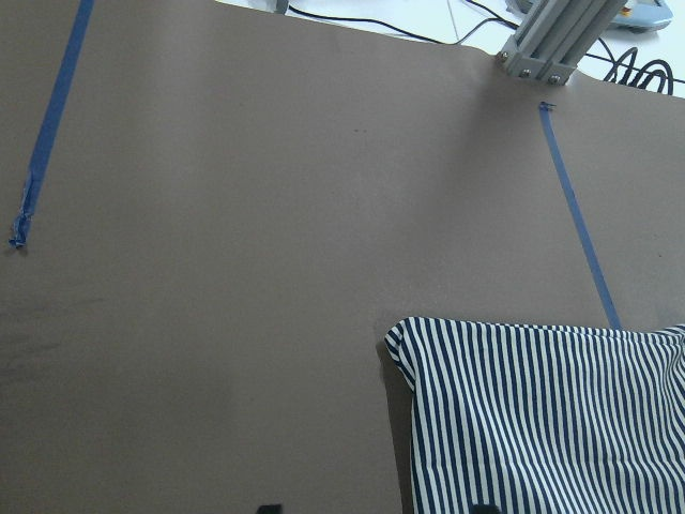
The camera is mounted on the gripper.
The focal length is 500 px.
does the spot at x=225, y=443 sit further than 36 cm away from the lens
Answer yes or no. no
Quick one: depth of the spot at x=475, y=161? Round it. Roughly 41 cm from the viewpoint.
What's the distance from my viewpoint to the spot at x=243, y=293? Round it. Roughly 30 cm.
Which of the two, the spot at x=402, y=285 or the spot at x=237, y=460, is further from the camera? The spot at x=402, y=285, by depth.
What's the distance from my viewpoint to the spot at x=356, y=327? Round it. It's about 31 cm away.
